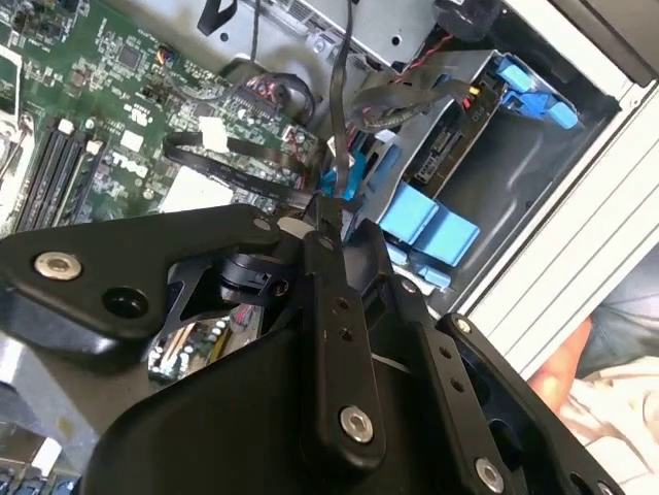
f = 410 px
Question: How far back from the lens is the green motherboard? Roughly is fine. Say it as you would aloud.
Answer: Twenty-nine centimetres.

